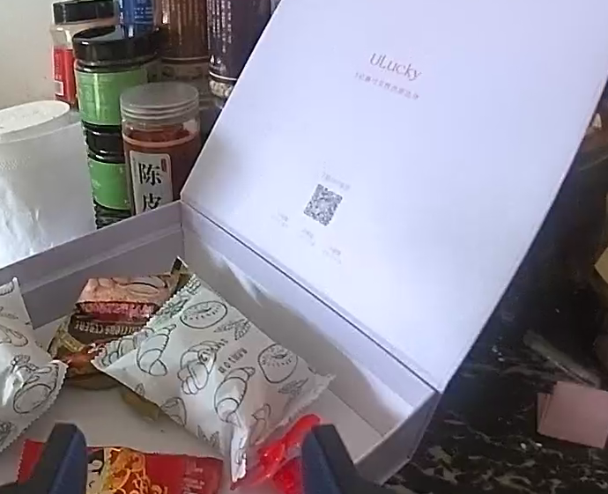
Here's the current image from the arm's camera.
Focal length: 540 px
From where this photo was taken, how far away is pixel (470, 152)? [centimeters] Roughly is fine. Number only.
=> 26
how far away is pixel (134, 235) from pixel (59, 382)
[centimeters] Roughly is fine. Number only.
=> 13
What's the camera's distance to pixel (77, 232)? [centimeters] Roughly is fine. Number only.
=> 33
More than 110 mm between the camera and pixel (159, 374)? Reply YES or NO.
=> YES
